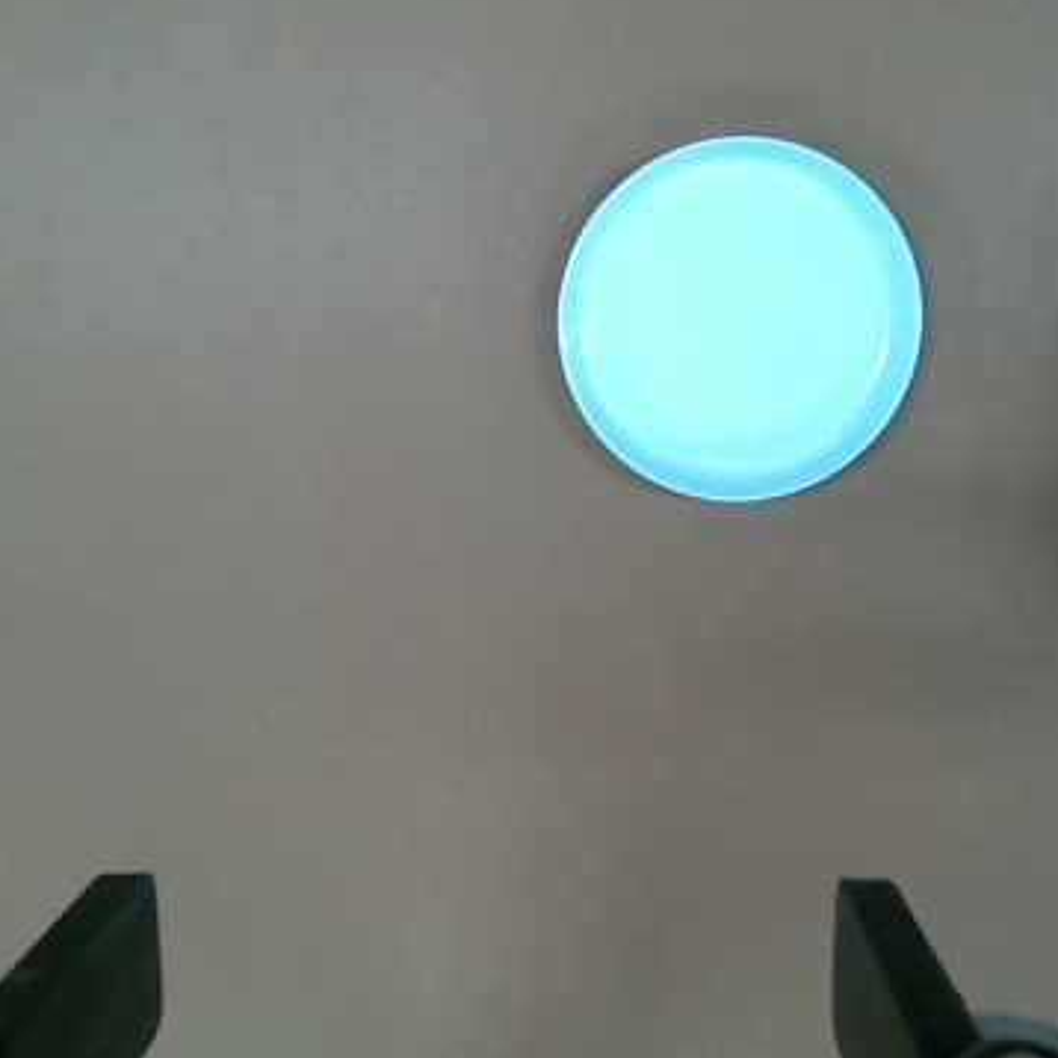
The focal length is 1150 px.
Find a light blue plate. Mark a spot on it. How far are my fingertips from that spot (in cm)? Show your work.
Where the fingertips would meet: pixel (496, 942), depth ~ 16.4 cm
Light blue plate: pixel (740, 297), depth ~ 59.9 cm
Forward = object depth - fingertip depth = 59.9 - 16.4 = 43.5 cm
Right of the fingertips ~ 10.0 cm
Down from the fingertips ~ -17.3 cm
Distance = sqrt(forward**2 + right**2 + down**2) = sqrt(43.5**2 + 10.0**2 + (-17.3)**2) = 47.9 cm
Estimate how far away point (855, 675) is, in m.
0.64
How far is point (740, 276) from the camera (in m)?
0.60
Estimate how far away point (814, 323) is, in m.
0.60
